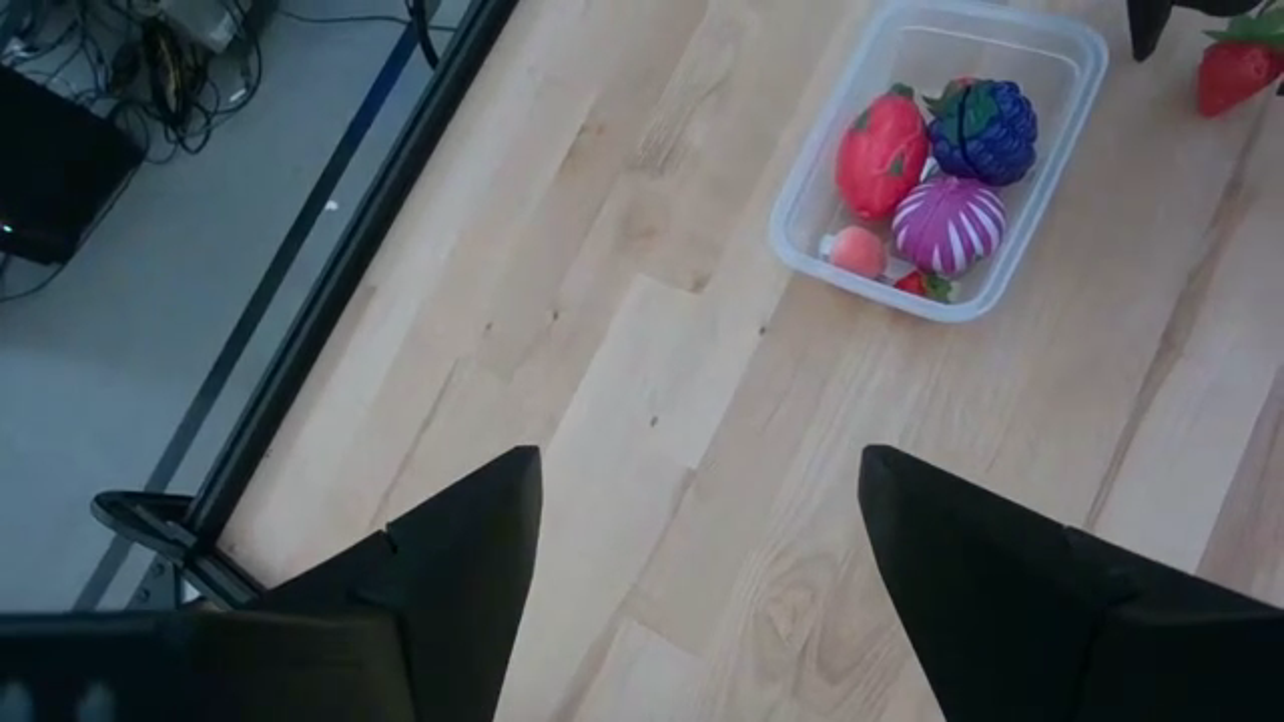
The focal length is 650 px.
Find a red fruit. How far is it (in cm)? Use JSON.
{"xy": [885, 149], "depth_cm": 34.4}
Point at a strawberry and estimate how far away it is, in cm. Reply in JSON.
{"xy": [1240, 67], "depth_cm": 32.2}
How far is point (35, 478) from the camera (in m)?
1.826
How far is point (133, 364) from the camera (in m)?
1.835
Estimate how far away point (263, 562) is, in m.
0.453
